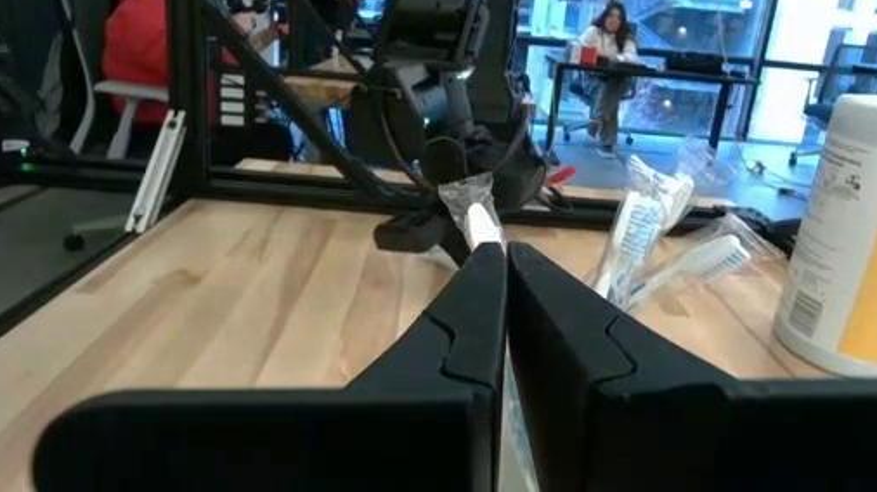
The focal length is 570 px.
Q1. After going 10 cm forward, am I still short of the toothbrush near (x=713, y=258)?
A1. yes

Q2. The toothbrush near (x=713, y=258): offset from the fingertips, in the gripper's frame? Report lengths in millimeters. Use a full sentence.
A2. It's 110 mm to the right, 77 mm down and 144 mm forward.

